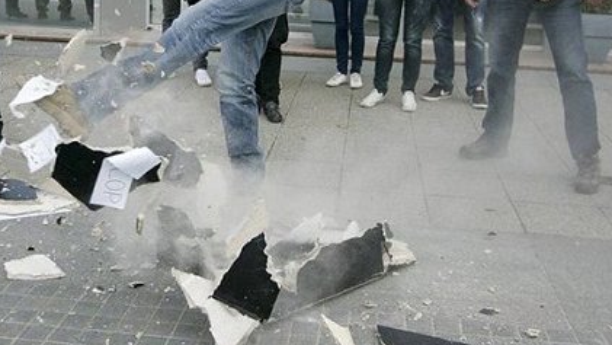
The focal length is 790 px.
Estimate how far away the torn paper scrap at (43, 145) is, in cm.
339.6
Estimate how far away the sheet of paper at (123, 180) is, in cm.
301.4
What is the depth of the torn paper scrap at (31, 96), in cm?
333.6
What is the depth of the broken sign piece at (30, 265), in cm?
317.2
